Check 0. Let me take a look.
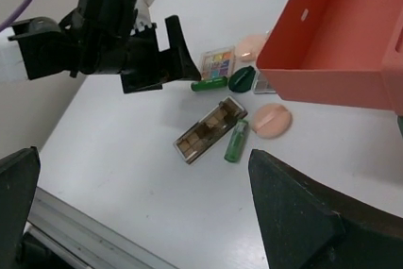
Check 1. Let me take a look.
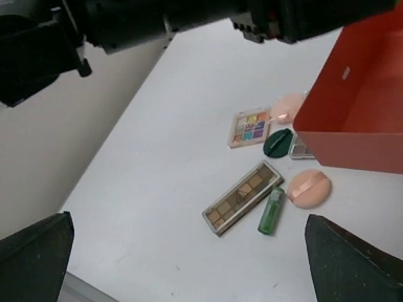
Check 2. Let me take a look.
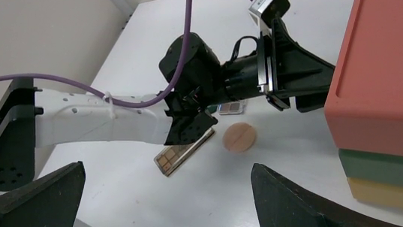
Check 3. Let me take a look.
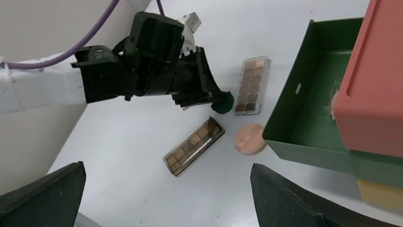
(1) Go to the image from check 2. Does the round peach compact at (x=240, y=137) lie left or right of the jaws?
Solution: right
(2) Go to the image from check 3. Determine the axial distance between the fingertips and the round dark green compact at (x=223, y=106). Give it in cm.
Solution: 32.5 cm
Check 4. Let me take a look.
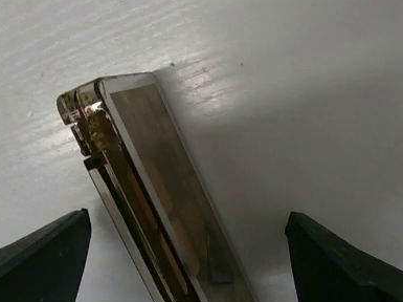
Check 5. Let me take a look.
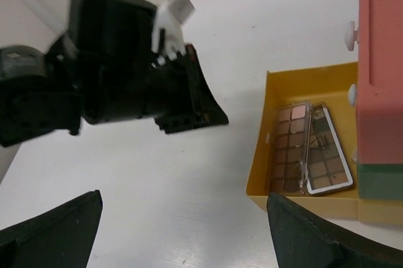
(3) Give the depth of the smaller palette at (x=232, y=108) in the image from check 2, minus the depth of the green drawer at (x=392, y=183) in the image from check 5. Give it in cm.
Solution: 33.3 cm
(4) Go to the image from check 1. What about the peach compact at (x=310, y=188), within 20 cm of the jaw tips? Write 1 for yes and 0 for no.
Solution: 0
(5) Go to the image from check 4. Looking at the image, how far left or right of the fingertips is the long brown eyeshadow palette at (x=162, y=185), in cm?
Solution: left 0.5 cm
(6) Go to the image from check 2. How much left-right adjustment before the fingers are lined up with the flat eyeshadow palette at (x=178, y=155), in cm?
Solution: right 0.5 cm
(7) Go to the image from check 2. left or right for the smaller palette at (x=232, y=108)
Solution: right
